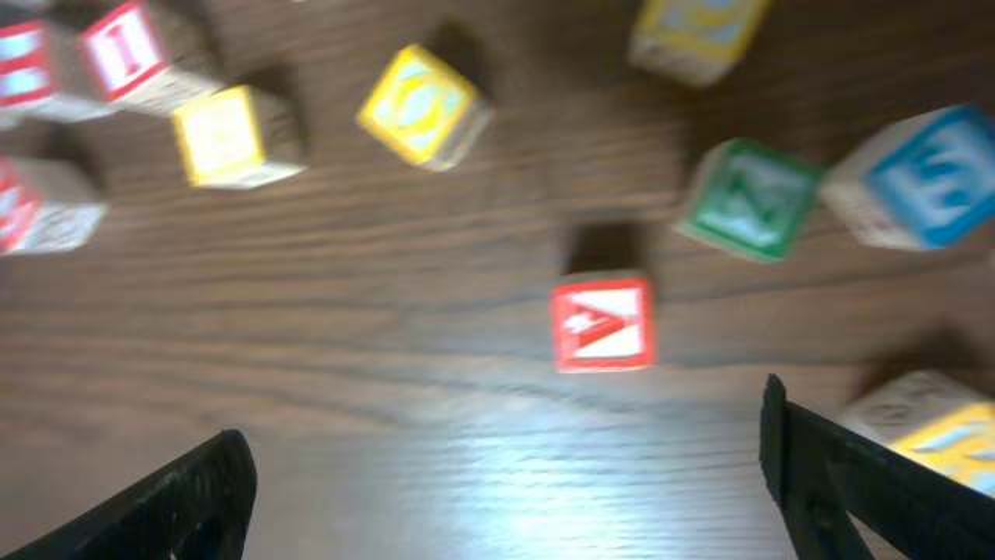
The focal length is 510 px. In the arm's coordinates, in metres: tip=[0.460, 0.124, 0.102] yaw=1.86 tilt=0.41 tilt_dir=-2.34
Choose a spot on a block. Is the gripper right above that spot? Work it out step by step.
Block: at (602, 324)
Where the gripper would land: (550, 347)
Offset right in the image ≈ 0.020 m
Offset up in the image ≈ 0.016 m
Image right, in the arm's axes = (cos(yaw), sin(yaw)) = (cos(1.86), sin(1.86)) = (-0.285, 0.958)
Image up, in the arm's axes = (-sin(yaw), cos(yaw)) = (-0.958, -0.285)
Move = offset right * image right + offset up * image up = 0.020 * (-0.285, 0.958) + 0.016 * (-0.958, -0.285) = (-0.021, 0.015) m
Target = tip + move = (0.460, 0.124) + (-0.021, 0.015) = (0.439, 0.139) m
Length of the move = sqrt((-0.021)^2 + 0.015^2) = 0.026 m
Lined up (within 0.02 m)? 0.026 >= 0.02, so no
